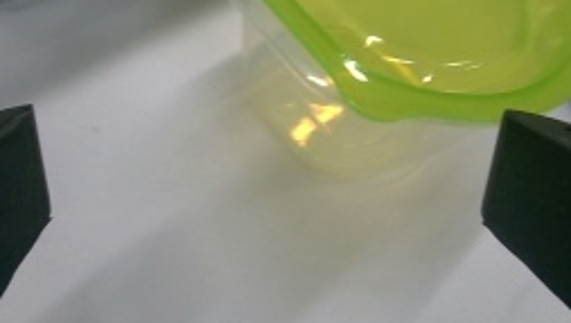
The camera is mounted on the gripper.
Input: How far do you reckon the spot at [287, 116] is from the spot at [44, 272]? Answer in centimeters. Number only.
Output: 9.5
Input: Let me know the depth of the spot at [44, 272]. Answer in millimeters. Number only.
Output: 129
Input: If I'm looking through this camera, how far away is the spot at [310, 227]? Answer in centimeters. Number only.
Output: 15.7
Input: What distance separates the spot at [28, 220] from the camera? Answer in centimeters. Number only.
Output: 8.5
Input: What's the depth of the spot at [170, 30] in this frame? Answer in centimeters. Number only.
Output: 18.2
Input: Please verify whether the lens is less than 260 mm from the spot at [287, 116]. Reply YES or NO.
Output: YES
